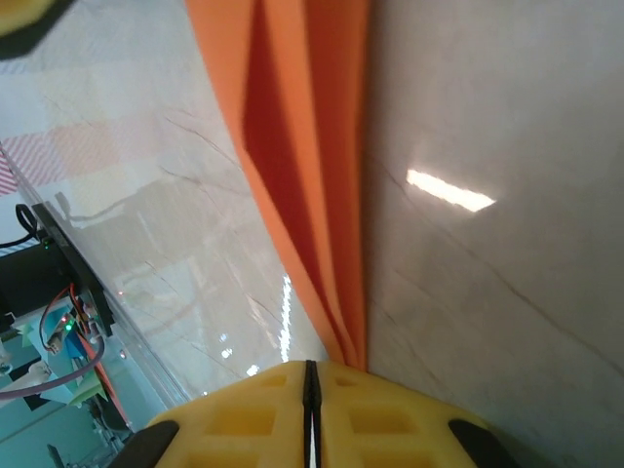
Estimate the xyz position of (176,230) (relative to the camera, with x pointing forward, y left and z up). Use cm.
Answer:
(13.6, 4.6, 0.2)

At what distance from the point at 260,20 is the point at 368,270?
46 mm

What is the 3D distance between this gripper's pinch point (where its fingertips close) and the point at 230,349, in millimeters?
59

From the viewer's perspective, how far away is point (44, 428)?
8.586ft

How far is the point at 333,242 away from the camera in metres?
0.07

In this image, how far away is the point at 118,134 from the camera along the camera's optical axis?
0.14 meters

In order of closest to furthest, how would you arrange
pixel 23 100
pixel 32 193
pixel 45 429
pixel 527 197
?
pixel 527 197 → pixel 23 100 → pixel 32 193 → pixel 45 429

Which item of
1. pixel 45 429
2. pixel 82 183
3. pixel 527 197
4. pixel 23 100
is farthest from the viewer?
pixel 45 429

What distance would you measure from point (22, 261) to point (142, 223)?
0.945 feet

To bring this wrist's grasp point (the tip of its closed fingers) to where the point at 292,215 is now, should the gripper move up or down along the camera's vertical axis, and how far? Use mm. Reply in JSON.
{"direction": "up", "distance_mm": 39}

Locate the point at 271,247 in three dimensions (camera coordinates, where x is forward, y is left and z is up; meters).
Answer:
(0.092, 0.009, -0.003)

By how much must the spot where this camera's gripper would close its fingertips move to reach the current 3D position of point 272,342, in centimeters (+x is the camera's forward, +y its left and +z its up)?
(2.0, 1.2, 0.4)

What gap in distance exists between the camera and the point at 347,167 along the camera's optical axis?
6.0 cm

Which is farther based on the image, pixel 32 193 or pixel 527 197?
pixel 32 193

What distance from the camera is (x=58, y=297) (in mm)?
388

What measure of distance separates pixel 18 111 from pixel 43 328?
228 millimetres

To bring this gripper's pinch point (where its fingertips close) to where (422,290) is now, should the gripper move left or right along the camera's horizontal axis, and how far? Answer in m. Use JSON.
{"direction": "right", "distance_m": 0.017}

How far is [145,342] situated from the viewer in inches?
10.97

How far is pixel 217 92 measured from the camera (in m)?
0.08

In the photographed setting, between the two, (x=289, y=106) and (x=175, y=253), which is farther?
(x=175, y=253)

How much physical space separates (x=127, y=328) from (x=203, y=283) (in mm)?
219

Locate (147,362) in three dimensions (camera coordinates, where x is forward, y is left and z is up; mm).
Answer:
(304, 127, -101)

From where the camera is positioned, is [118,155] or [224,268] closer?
[224,268]

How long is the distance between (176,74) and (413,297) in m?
0.08

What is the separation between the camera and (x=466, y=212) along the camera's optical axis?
5.1cm

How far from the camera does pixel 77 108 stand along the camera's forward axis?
17.2cm

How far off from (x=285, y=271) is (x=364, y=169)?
39 mm
